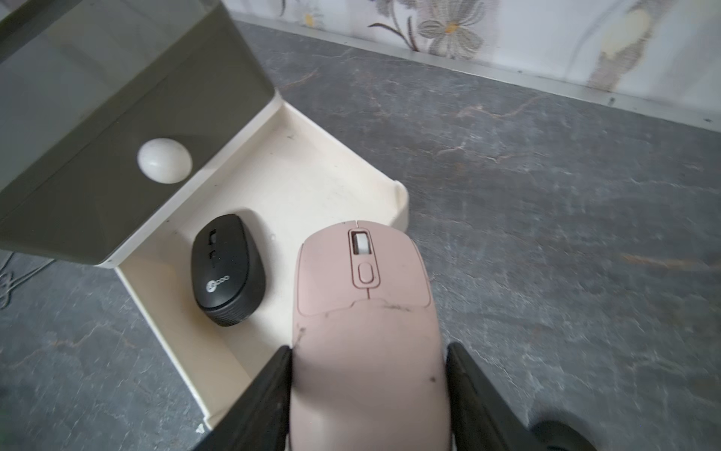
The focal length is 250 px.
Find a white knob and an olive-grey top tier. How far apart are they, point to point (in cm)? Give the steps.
White knob: pixel (163, 160), depth ≈ 16.5 cm
Olive-grey top tier: pixel (116, 116), depth ≈ 14.9 cm
Offset across the image ≈ 2.5 cm
Depth offset = 16.5 - 14.9 = 1.6 cm
Distance = sqrt(offset across the image^2 + depth offset^2) = sqrt(2.5^2 + 1.6^2) = 3.0 cm
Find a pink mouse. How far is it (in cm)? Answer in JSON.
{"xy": [366, 305], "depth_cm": 8.2}
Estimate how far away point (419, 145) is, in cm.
34.9
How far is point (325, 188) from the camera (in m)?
0.26
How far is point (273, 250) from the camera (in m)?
0.25
